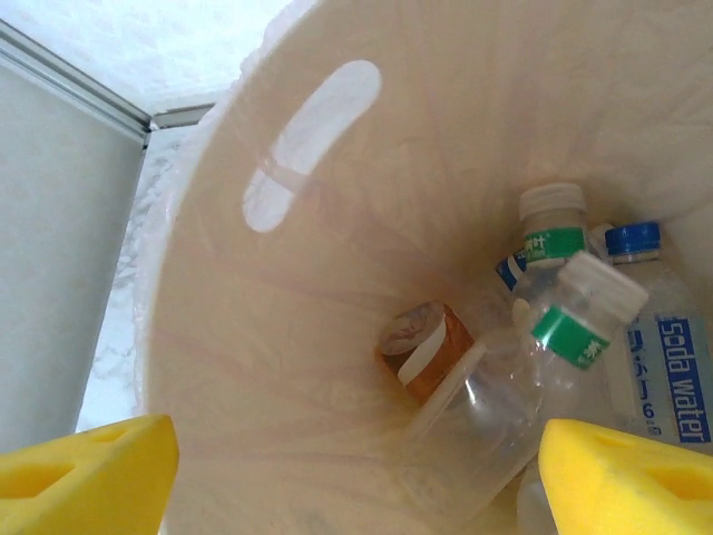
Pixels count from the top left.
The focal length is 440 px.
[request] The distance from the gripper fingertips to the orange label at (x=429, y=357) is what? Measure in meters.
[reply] 0.188
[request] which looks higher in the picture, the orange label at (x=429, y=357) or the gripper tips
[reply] the orange label at (x=429, y=357)
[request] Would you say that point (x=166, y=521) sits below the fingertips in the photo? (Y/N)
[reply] Y
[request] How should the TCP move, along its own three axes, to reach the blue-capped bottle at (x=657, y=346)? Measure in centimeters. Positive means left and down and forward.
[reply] -19.0, 8.7, 16.4
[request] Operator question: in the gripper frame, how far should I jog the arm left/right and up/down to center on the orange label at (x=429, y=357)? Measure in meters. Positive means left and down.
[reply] -0.044, 0.092
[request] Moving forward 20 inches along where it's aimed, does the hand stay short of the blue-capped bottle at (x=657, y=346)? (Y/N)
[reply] N
